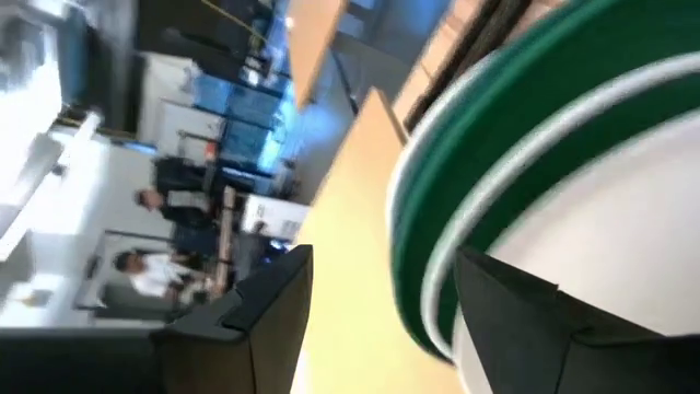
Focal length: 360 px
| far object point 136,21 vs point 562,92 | point 136,21 |
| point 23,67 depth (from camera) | 10.4 feet |
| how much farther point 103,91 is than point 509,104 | 12.1 feet |
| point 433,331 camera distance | 0.7 feet |
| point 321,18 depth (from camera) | 6.5 feet |
